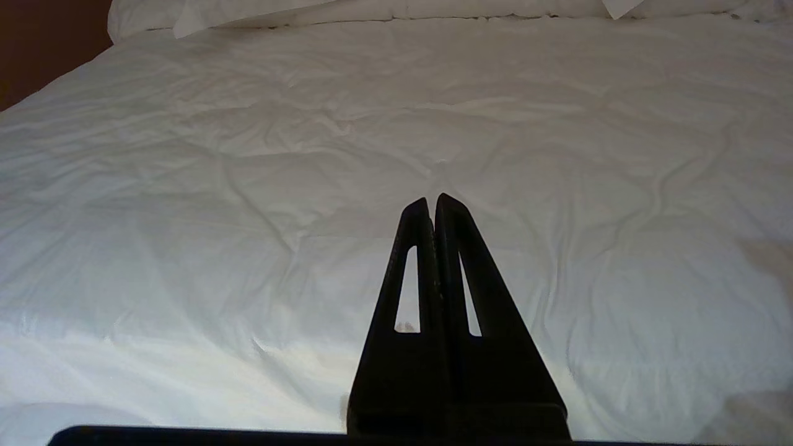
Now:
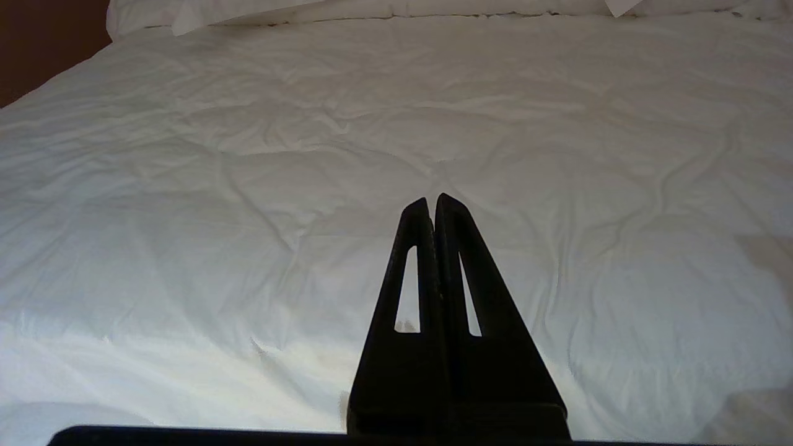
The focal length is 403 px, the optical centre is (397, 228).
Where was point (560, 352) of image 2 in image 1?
[559, 352]
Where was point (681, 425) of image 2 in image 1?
[680, 425]
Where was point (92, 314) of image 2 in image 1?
[93, 315]
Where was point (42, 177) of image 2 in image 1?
[44, 179]
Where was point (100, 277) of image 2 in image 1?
[101, 278]
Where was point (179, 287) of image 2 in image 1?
[180, 287]
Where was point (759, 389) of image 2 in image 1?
[757, 389]
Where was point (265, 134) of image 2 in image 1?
[266, 135]
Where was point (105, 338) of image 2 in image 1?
[106, 338]
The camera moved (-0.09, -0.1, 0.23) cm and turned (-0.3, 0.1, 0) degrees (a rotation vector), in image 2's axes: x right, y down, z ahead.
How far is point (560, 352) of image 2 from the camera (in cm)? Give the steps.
Match in image 1: (559, 352)
Lens distortion: small
Without the rotation = (559, 352) rotated by (0.3, -0.1, 0) degrees = (558, 350)
Disparity in x = 558 - 560 = -2 px, too small to triangulate
Depth by eye ≈ 38.7 cm
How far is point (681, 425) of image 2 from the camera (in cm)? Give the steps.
Match in image 1: (680, 425)
Lens distortion: small
Without the rotation = (680, 425) rotated by (0.3, -0.1, 0) degrees = (678, 422)
Disparity in x = 678 - 681 = -3 px, too small to triangulate
Depth by eye ≈ 38.1 cm
